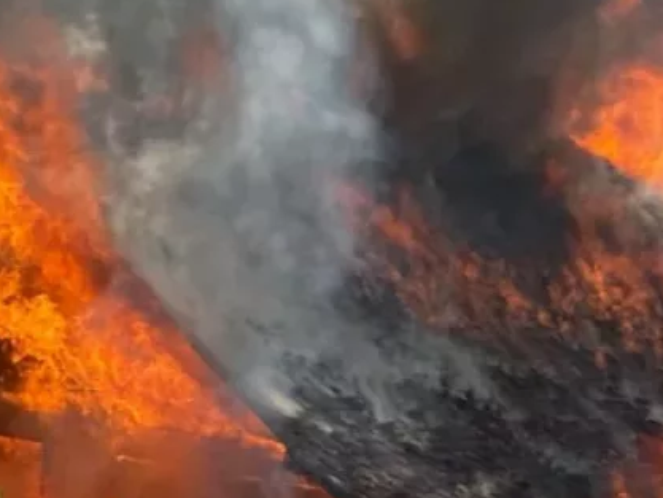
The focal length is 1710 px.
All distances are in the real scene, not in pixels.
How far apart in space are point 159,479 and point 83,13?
417cm

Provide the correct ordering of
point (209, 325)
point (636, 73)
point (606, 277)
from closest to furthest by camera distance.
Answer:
point (209, 325) < point (606, 277) < point (636, 73)

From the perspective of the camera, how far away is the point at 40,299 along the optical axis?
13.5m

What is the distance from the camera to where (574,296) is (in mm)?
15933

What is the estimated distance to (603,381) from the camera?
14.6 m

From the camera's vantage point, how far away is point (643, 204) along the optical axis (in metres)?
18.4

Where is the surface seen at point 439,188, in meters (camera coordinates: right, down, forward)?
(1.05, -0.59, 16.75)

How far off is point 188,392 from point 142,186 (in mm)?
1911

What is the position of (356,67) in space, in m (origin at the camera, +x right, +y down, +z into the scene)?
(0.25, -1.74, 16.58)

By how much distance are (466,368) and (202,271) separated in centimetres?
234

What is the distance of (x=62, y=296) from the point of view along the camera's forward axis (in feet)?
44.1

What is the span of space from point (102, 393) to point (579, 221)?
604 cm

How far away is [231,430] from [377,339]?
1.65m

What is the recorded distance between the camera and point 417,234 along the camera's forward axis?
51.2ft

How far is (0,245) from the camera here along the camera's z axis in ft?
45.6

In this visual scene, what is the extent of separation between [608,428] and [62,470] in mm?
4503

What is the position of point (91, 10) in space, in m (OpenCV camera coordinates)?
(-2.07, -2.05, 14.84)

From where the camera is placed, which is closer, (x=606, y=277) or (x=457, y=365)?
(x=457, y=365)

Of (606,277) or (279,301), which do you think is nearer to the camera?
(279,301)

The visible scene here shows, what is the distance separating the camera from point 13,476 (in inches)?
581

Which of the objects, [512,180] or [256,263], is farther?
[512,180]

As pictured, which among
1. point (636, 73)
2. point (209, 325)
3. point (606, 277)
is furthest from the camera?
point (636, 73)

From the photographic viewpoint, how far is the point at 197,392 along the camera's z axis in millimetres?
12614
